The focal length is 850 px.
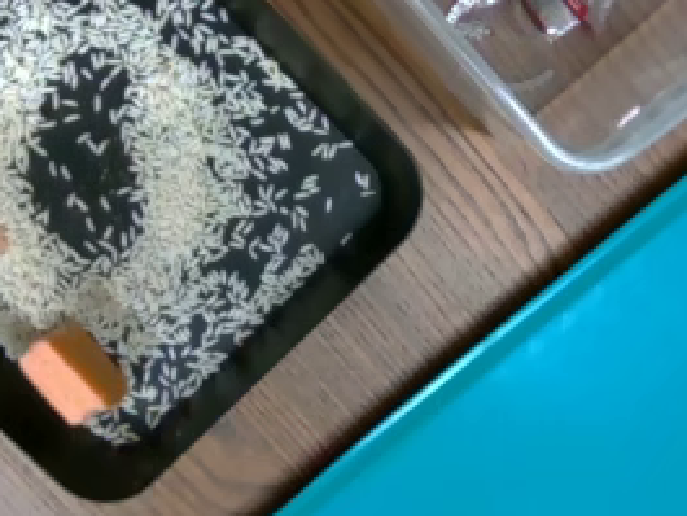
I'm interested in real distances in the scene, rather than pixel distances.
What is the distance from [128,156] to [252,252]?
0.211ft

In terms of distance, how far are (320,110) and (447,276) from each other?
8.8cm

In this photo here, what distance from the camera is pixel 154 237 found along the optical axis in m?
0.35

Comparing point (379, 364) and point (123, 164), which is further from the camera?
point (379, 364)

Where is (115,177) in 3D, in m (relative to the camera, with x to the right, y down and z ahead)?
(-0.094, -0.033, 0.343)

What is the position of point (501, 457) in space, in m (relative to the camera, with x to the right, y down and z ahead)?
(0.069, 0.088, 0.373)

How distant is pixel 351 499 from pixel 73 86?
21.2cm

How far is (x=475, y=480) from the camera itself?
0.37 metres

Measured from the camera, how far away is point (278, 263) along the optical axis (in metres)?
0.35

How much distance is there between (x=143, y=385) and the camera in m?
0.35

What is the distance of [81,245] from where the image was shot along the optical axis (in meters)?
0.34

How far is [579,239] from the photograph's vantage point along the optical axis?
36.6 centimetres

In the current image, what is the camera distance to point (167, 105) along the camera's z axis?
0.34m

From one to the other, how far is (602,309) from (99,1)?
0.803 ft

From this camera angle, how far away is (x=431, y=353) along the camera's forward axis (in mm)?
367

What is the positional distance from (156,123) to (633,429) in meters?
0.24

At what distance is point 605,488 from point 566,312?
3.26 inches

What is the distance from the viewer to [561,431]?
0.37 m

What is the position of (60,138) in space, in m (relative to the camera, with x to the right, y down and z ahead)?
(-0.116, -0.049, 0.339)
